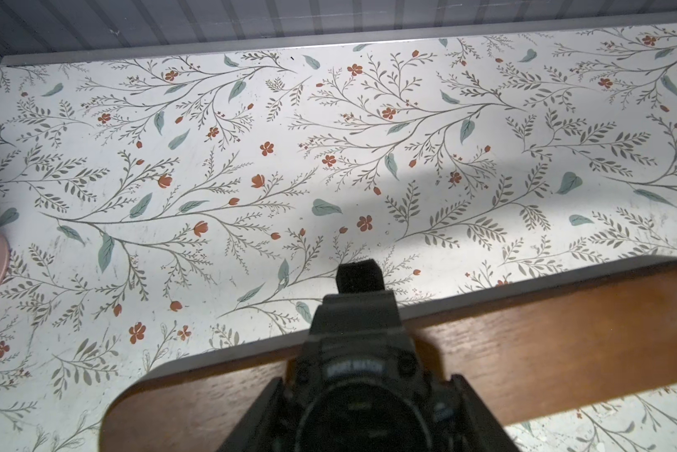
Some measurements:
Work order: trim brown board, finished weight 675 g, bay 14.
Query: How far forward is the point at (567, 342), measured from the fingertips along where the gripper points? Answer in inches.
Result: 0.4 inches
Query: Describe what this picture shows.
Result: A black gripper is seen from above over a brown wooden board on a white surface patterned with leaves and small reddish flowers, with a grey ridged panel behind.
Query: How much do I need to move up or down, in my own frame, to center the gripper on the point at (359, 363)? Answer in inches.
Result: up by 1.1 inches
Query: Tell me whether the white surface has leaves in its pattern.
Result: Yes, it does.
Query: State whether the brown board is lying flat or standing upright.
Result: The brown board is lying flat.
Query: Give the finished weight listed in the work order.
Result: 675 g
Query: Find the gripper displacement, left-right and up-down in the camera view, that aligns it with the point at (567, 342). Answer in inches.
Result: right by 2.9 inches, up by 0.4 inches
